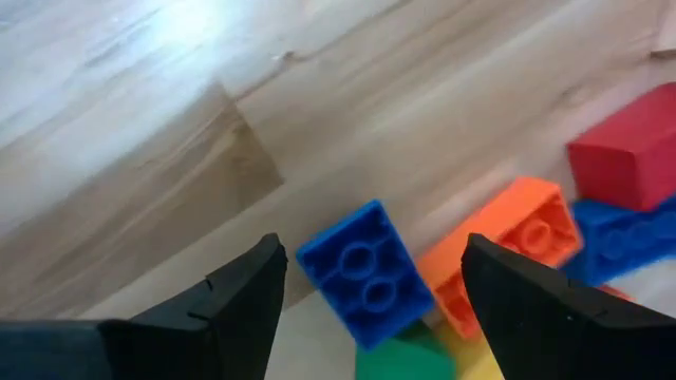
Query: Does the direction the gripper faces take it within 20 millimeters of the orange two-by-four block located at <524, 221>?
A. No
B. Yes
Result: A
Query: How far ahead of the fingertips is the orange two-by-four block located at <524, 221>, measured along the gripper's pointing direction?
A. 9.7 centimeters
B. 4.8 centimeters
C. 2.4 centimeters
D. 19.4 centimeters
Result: C
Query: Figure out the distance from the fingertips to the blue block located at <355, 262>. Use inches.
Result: 0.3 inches
